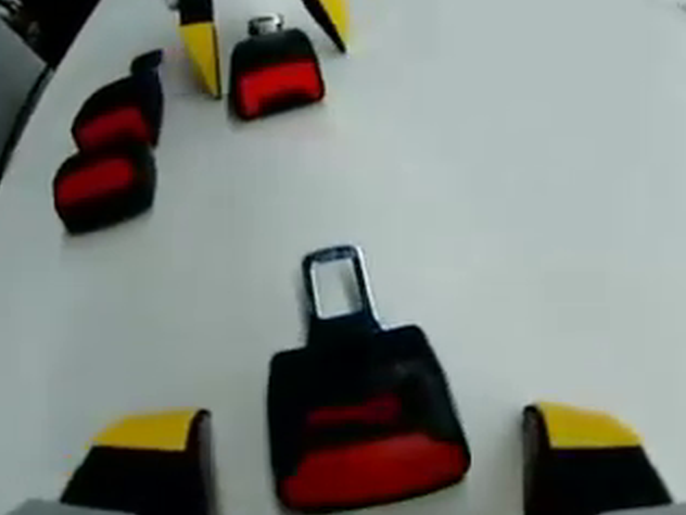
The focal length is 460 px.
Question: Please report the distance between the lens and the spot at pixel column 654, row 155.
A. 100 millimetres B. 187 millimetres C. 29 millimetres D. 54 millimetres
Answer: B

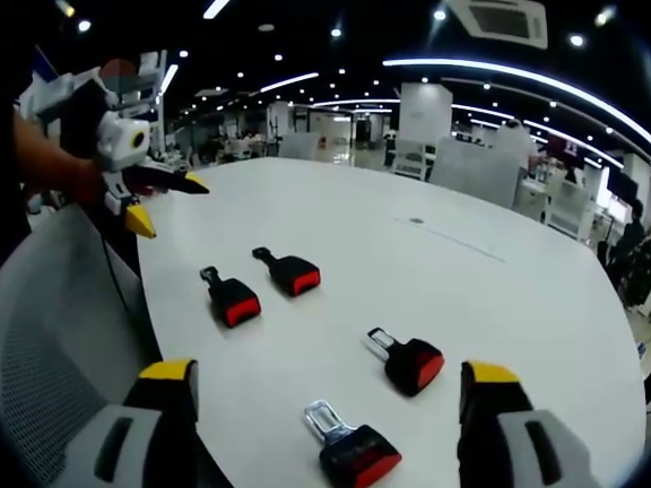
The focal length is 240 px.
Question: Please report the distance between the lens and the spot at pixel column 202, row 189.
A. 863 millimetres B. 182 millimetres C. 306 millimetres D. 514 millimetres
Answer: C

